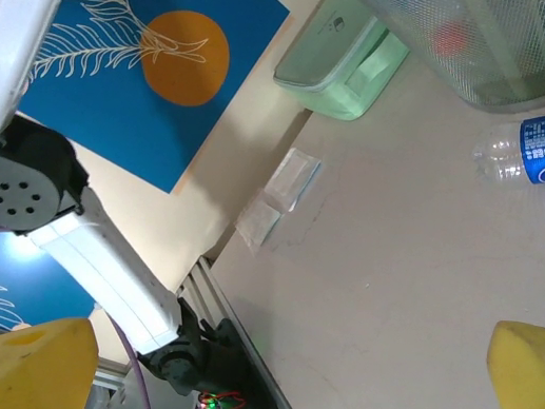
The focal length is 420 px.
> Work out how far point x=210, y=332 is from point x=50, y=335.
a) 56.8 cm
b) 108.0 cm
a) 56.8 cm
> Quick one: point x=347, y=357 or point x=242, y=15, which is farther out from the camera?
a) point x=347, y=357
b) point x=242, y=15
b) point x=242, y=15
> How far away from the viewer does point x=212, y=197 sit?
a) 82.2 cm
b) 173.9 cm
a) 82.2 cm
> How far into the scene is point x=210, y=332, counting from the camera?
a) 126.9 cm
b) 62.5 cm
b) 62.5 cm
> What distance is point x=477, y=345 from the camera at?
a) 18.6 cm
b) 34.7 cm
b) 34.7 cm
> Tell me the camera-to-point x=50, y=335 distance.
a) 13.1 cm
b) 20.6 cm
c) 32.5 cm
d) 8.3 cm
d) 8.3 cm
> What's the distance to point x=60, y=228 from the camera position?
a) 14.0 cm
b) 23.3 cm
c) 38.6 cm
c) 38.6 cm
